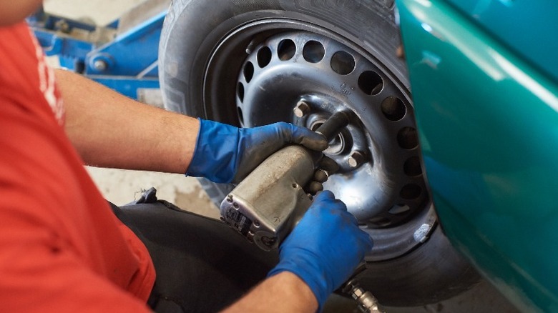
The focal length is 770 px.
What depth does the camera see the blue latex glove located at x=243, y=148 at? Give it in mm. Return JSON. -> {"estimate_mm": 1025}
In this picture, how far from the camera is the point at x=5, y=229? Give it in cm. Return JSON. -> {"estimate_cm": 66.0}
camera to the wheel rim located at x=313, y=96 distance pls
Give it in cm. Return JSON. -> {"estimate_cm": 108.9}
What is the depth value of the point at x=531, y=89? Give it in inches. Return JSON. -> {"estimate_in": 30.9}
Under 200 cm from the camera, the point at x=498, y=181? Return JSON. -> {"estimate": true}
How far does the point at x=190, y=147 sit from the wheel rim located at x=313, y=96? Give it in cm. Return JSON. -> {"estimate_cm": 19.3}
